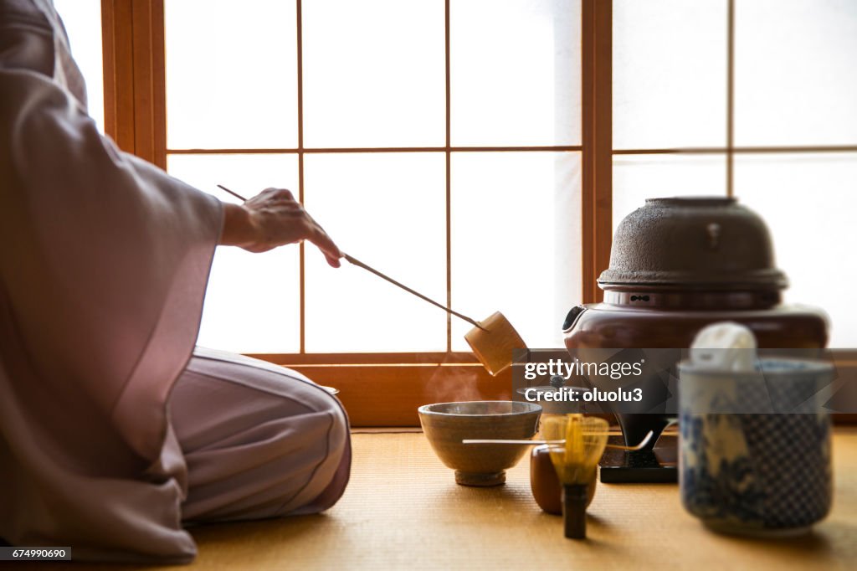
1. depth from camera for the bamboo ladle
5.9 feet
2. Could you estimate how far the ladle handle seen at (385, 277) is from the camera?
5.5 feet
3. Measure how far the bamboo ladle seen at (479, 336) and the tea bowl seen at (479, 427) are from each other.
0.6 feet
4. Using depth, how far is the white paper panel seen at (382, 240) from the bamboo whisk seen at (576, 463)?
2.6 feet
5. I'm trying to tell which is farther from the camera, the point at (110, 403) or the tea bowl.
the tea bowl
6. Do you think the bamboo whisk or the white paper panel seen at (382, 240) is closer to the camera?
the bamboo whisk
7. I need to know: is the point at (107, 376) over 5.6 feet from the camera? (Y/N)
N
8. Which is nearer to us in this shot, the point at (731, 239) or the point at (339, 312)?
the point at (731, 239)
